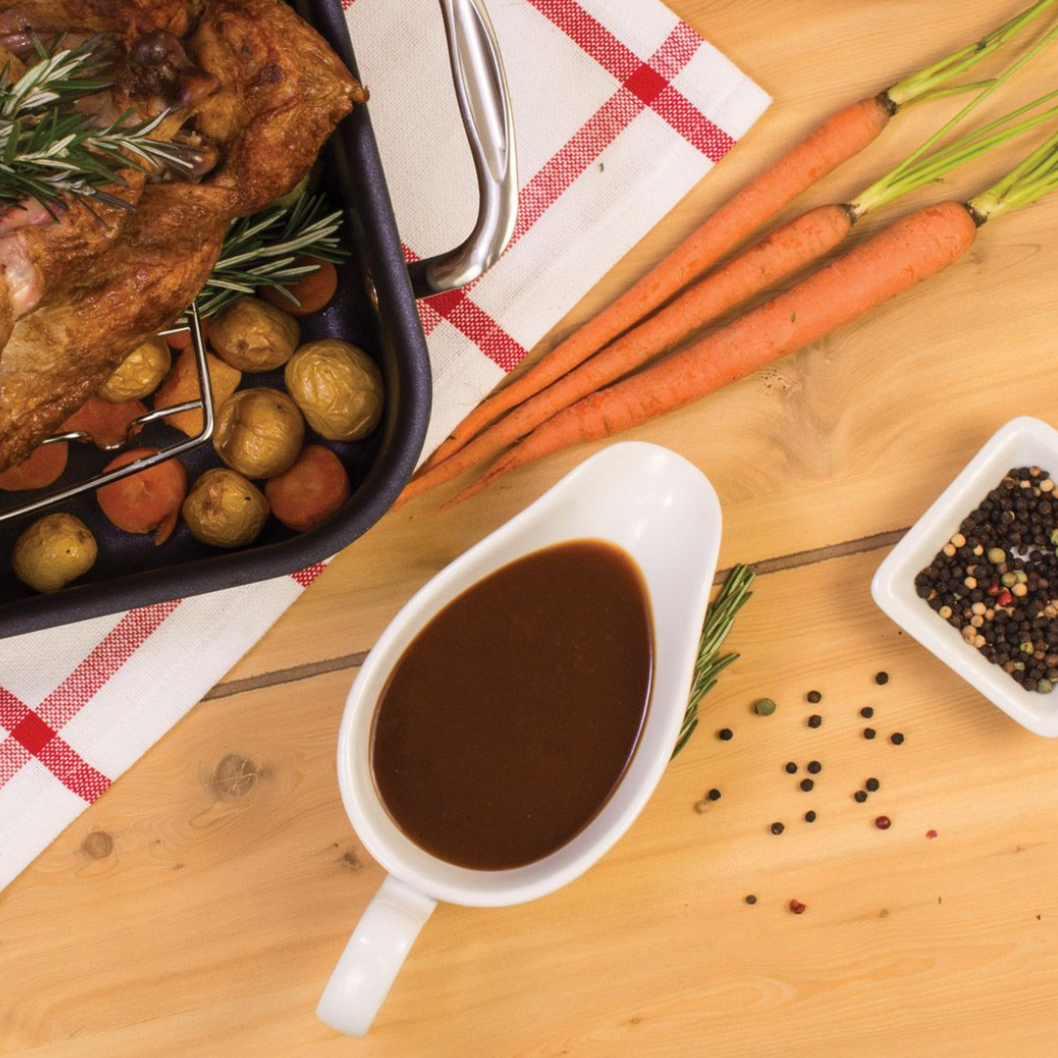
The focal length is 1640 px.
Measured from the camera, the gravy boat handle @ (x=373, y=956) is 51.2 cm away.
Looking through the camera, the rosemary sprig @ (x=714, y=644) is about 56.6 cm away.
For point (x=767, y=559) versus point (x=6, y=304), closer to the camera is point (x=6, y=304).
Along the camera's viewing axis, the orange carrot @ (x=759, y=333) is 57.7 cm out.
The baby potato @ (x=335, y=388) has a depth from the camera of 52.3 cm.
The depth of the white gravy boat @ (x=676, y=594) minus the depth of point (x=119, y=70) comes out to 8.1 cm.
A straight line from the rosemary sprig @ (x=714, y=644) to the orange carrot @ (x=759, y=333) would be 11.0 cm long.
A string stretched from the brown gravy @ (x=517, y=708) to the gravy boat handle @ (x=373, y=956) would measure 9.1 cm.
